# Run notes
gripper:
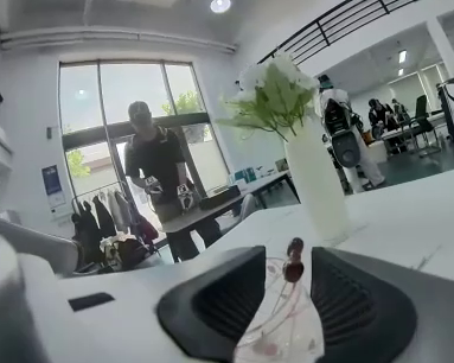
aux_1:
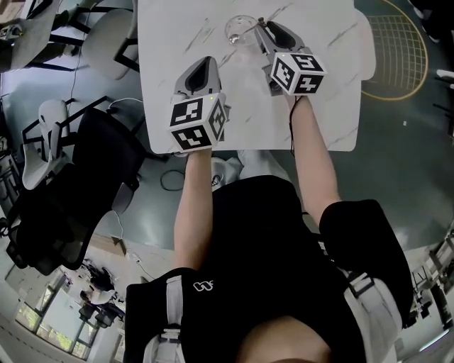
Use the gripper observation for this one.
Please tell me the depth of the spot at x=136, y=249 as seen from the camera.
around 3.44 meters
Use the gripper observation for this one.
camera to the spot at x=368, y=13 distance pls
around 1.89 meters
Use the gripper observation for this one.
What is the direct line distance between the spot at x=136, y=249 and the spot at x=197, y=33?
around 5.63 meters
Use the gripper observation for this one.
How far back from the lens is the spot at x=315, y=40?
around 3.01 meters
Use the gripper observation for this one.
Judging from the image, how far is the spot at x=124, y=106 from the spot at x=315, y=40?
around 4.61 meters
